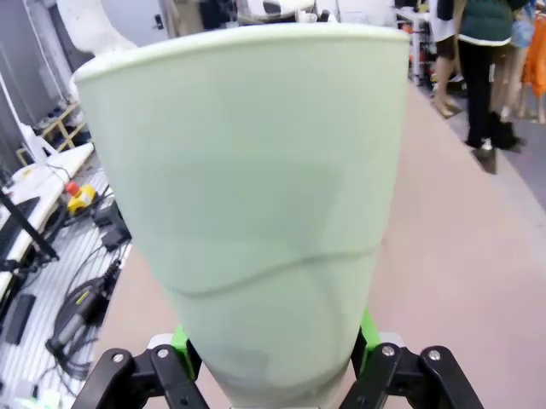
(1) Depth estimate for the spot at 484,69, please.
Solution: 52.7 inches.
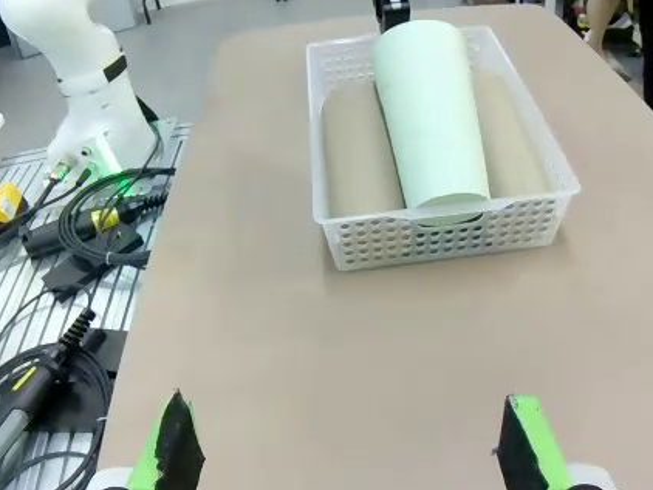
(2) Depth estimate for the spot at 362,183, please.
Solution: 17.9 inches.
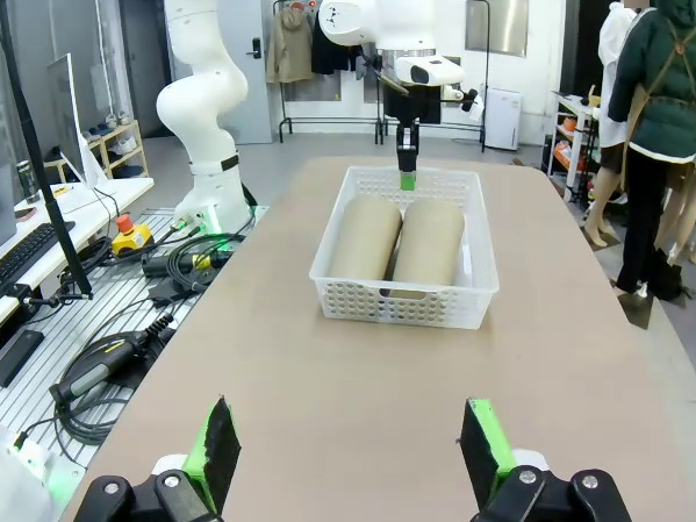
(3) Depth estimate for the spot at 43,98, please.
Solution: 93.5 inches.
